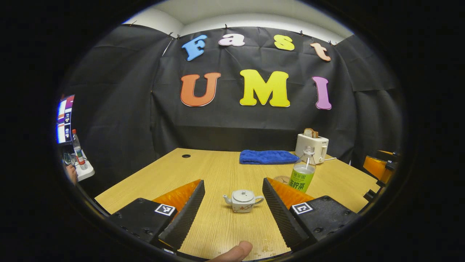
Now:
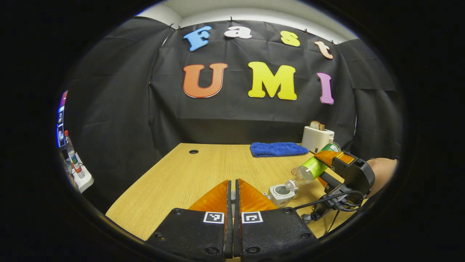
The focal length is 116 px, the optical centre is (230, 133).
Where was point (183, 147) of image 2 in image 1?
[178, 151]
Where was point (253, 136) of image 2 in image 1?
[246, 143]
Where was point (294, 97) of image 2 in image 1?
[287, 104]
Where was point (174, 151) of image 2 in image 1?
[168, 155]
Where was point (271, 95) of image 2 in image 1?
[263, 103]
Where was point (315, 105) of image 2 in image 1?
[311, 111]
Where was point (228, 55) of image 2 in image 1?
[221, 64]
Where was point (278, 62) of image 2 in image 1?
[270, 68]
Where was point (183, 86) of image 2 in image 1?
[180, 95]
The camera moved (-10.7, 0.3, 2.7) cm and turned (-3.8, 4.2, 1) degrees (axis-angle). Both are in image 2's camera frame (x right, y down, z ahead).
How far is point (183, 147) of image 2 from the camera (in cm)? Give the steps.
Same point in image 1: (178, 151)
Lens distortion: too large to triangulate
Estimated depth ≈ 64.9 cm
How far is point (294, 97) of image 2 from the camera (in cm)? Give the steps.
Same point in image 1: (287, 104)
Lens distortion: too large to triangulate
Estimated depth ≈ 66.9 cm
